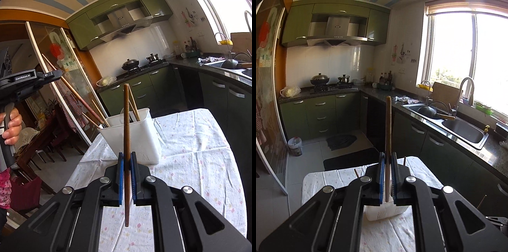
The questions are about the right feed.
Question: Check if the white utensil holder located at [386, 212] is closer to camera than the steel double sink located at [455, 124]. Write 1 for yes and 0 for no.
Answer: 1

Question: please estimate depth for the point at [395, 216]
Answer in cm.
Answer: 32.0 centimeters.

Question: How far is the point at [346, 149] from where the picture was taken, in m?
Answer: 1.687 meters.

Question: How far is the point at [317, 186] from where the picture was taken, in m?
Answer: 0.390 meters.

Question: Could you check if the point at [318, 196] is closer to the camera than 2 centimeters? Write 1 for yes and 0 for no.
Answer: 0

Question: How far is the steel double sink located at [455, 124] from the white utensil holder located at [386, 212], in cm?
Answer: 101.4 centimeters.

